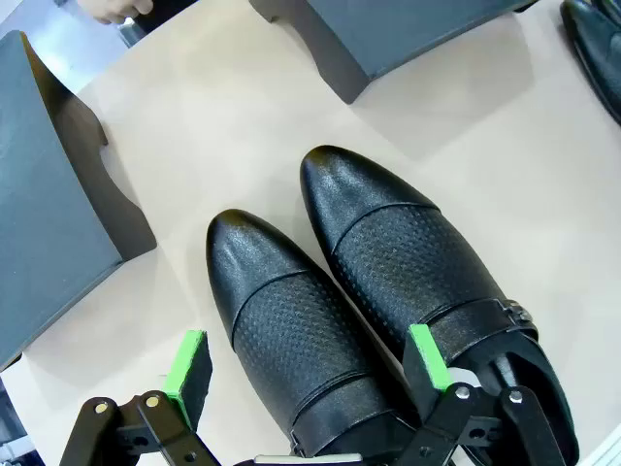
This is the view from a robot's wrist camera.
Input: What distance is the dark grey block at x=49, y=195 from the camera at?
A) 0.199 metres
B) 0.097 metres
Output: A
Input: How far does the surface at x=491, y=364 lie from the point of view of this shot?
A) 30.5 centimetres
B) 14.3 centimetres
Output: B
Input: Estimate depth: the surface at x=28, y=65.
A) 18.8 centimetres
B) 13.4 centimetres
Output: A
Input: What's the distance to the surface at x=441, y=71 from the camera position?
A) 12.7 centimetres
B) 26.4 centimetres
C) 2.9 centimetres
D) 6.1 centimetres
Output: B
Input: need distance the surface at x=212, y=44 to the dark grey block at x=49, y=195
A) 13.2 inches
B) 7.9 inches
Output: B
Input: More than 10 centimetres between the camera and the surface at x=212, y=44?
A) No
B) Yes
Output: B
